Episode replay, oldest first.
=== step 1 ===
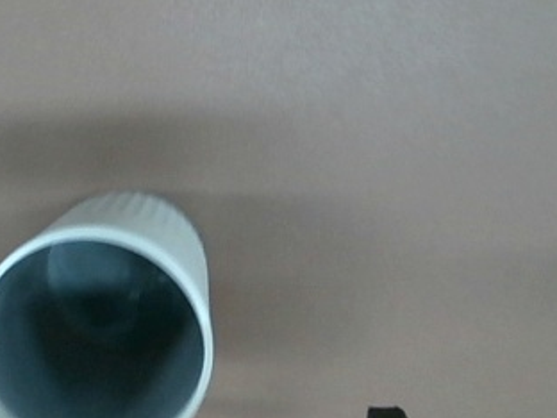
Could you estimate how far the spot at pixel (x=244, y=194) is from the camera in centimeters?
Around 32.4 cm.

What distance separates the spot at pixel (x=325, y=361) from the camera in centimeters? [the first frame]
The spot at pixel (x=325, y=361) sits about 34.3 cm away.

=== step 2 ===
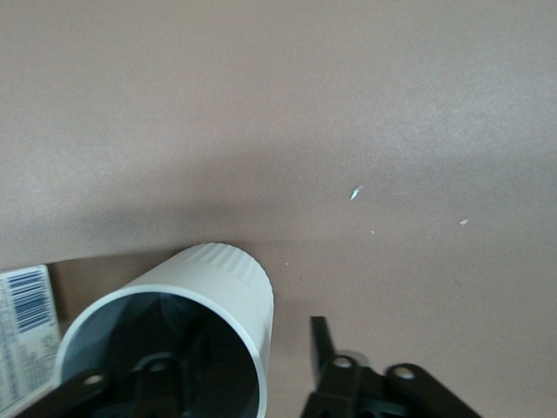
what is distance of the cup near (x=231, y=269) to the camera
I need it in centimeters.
Roughly 17.6 cm from the viewpoint.

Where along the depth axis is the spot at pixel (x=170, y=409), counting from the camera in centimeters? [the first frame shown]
About 25.1 cm.

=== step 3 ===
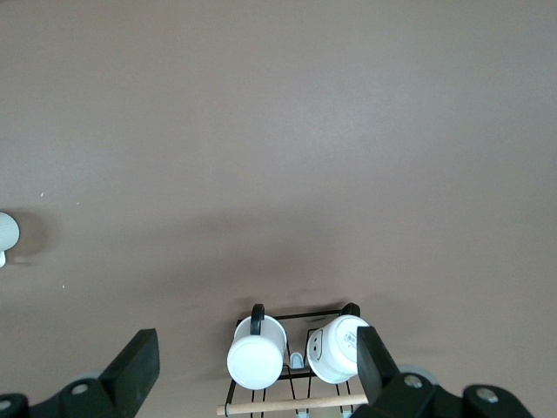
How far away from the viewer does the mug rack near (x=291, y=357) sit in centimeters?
About 53.0 cm from the camera.

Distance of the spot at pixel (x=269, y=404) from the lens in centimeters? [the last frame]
52.5 cm from the camera.

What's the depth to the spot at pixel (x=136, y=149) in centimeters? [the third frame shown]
Depth: 63.0 cm.

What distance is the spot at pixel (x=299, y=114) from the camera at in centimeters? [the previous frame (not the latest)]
The depth is 21.1 cm.

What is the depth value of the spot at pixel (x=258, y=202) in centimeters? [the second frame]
Estimated at 21.7 cm.

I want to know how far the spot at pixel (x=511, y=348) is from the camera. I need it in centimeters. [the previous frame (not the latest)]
21.9 cm.

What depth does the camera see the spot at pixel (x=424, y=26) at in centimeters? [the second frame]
Estimated at 20.2 cm.

